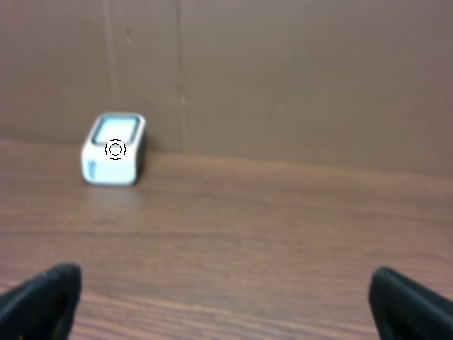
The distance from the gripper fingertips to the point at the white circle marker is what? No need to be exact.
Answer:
45 cm
